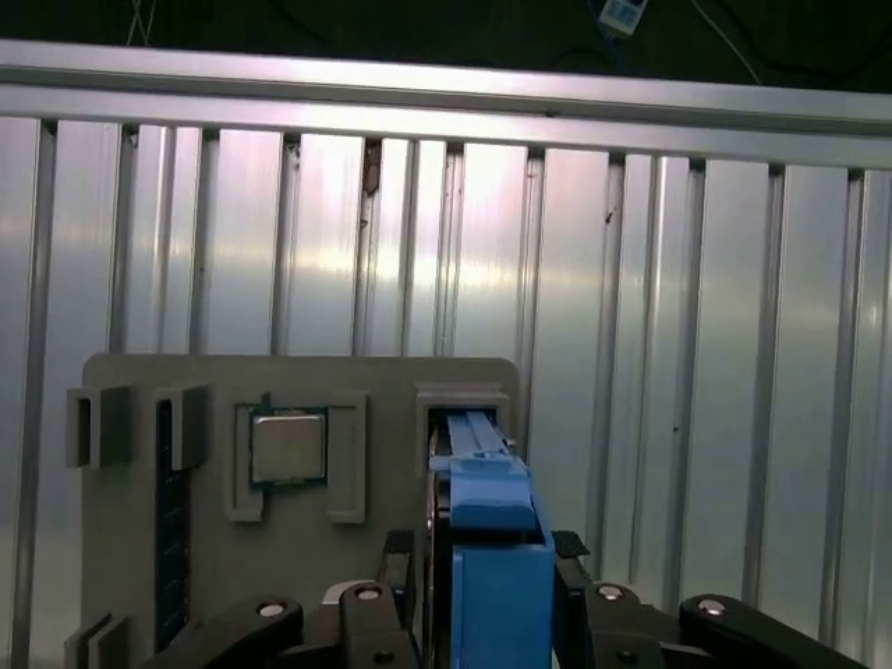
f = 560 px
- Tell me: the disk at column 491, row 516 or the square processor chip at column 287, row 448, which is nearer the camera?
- The disk.
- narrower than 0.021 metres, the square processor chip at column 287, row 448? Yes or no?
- No.
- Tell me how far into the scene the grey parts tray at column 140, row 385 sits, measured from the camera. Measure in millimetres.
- Approx. 261 millimetres.
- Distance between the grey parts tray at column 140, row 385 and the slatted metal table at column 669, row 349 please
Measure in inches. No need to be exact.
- Approx. 10 inches.
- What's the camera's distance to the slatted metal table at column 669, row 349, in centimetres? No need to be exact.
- Approx. 27 centimetres.
